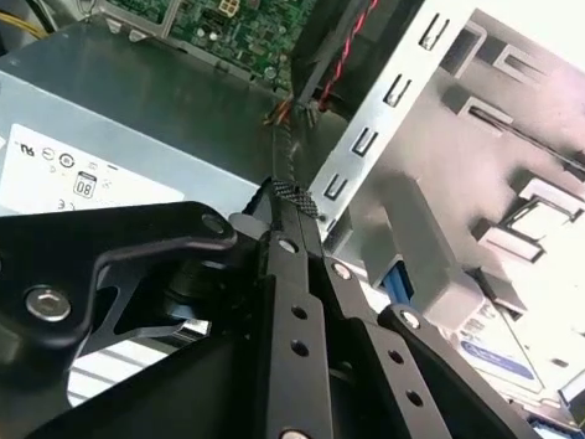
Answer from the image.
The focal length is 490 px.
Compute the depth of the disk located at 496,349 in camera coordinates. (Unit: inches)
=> 13.3 in
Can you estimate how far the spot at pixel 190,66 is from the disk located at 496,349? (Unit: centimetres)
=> 27.4 cm
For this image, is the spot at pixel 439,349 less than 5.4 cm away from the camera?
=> no
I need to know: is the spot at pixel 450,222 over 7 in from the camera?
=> yes
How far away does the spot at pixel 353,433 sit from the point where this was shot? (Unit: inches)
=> 3.3 in
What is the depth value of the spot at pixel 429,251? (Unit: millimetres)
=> 298 mm
